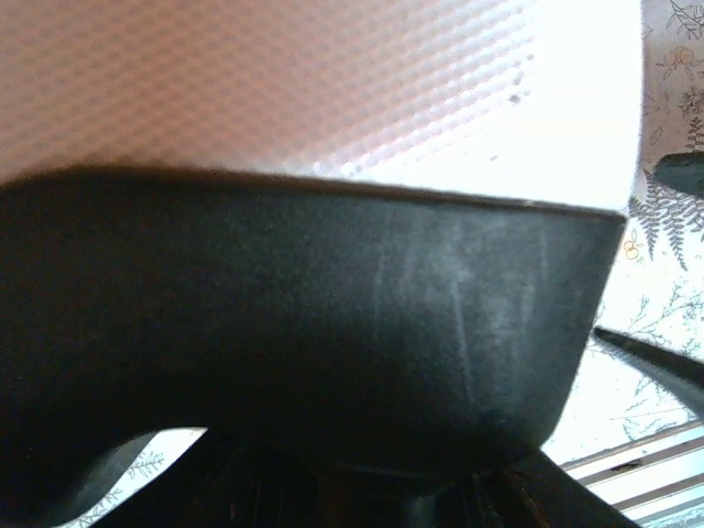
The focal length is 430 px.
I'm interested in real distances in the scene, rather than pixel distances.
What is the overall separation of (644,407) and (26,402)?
0.364 metres

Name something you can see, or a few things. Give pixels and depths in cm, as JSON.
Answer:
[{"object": "case", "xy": [330, 319], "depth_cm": 5.3}, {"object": "white textured shell", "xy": [330, 76], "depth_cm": 4.7}]

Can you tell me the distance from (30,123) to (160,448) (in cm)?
28.0

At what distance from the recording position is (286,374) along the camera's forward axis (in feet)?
0.179

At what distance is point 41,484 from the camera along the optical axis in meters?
0.061

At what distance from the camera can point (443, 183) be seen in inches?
1.97

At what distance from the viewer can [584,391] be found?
0.978 ft

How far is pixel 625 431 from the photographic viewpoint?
1.005ft

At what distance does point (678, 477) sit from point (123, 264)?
1.336 ft

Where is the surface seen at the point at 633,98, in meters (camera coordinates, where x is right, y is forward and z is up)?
(0.033, 0.050, 0.020)

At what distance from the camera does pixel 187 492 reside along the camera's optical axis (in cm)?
5.6

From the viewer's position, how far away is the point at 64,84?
46mm

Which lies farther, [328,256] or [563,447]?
[563,447]

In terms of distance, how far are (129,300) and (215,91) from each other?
0.027 meters

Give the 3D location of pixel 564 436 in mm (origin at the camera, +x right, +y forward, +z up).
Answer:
(151, 303, -123)

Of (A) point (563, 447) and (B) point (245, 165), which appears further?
(A) point (563, 447)

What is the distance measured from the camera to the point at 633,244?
0.930 feet

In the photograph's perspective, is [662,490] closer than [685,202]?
No
